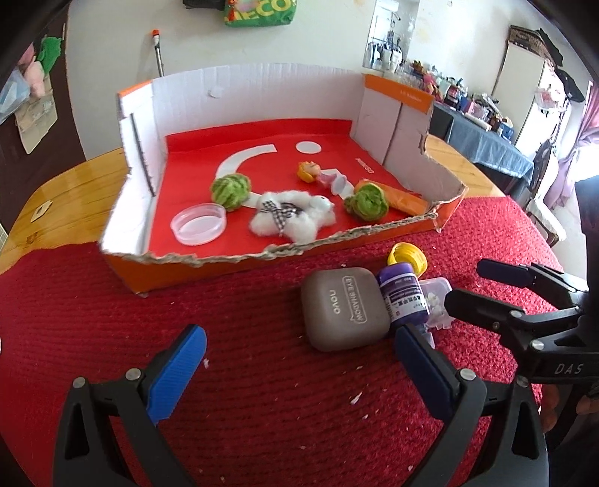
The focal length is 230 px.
farther from camera (pixel (235, 357) vs pixel (417, 335)) - pixel (235, 357)
nearest pick (pixel (438, 426), pixel (431, 292)) - pixel (438, 426)
true distance pixel (234, 427) to pixel (438, 426) - 122 millimeters
distance camera to pixel (265, 457) - 85 millimeters
estimated 3D distance, pixel (235, 357) to pixel (431, 292) - 131 millimeters
farther of pixel (283, 224) and pixel (234, 427) - pixel (283, 224)
3D distance between pixel (283, 224) and pixel (265, 457) - 141 millimeters
